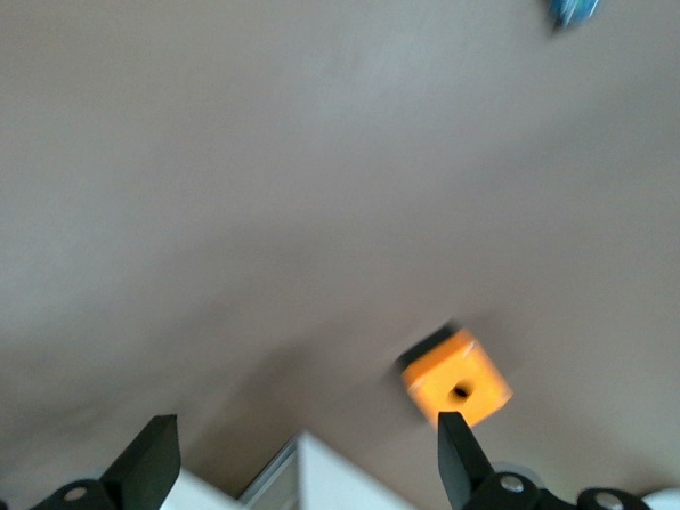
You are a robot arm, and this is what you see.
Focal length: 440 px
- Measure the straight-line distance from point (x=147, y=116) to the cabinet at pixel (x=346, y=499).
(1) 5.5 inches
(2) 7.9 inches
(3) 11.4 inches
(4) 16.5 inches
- (4) 16.5 inches
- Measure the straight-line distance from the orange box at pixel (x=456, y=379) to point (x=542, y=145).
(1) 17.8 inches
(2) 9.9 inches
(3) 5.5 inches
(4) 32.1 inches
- (2) 9.9 inches
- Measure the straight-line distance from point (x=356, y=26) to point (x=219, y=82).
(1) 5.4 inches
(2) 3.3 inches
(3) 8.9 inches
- (1) 5.4 inches
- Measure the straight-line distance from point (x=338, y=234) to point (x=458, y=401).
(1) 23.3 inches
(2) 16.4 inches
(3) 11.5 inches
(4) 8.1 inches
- (4) 8.1 inches
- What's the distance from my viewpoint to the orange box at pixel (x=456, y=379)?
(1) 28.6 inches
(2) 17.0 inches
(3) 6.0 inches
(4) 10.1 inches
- (2) 17.0 inches
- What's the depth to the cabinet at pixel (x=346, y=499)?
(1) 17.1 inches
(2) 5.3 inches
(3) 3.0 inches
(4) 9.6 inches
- (1) 17.1 inches
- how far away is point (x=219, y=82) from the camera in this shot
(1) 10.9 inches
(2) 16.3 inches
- (2) 16.3 inches
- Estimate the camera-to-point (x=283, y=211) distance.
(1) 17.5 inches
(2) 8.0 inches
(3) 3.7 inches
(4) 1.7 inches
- (1) 17.5 inches
